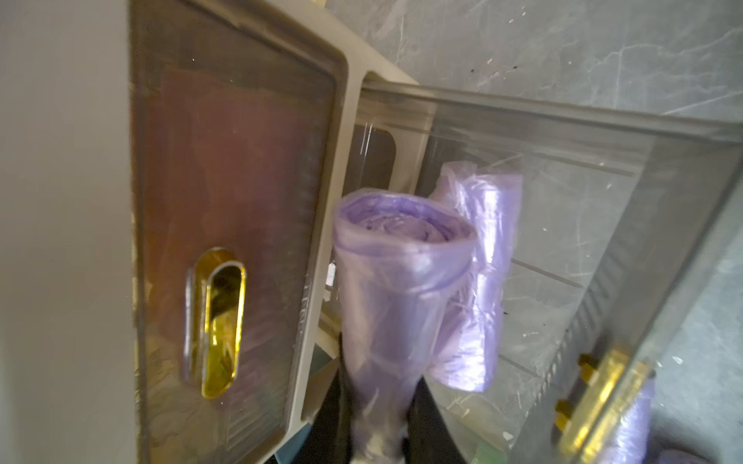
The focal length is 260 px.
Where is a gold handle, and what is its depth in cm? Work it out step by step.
Location: (218, 276)
Edge pixels: (208, 399), (220, 248)
Apparent size = √((220 - 208)² + (399 - 248)²) = 151 px
Real size ≈ 5.9 cm
Depth = focal length × real size / apparent size = 260 × 5.9 / 151 = 10.2 cm
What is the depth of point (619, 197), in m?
0.18
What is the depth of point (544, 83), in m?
0.20
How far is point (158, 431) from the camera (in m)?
0.09
